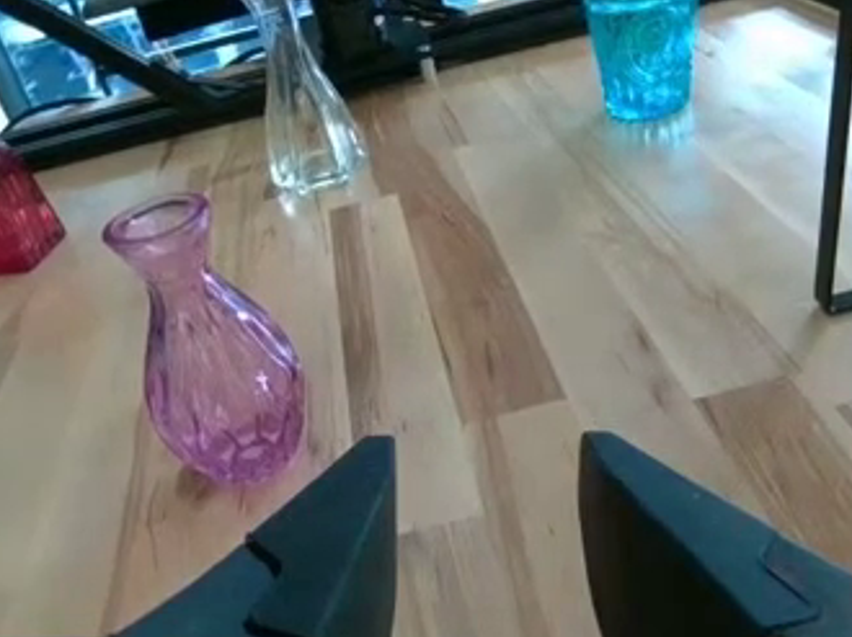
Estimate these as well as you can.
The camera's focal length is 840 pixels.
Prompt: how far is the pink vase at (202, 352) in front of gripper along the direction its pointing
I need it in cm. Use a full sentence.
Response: Moving straight along its axis, the tool tip reaches the level of the pink vase at (202, 352) after 18.4 centimetres.

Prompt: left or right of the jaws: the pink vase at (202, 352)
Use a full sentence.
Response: For alignment with the pink vase at (202, 352), the direction of travel is left.

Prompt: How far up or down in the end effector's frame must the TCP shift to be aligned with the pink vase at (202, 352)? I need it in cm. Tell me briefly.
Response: You'd move 5.9 centimetres down.

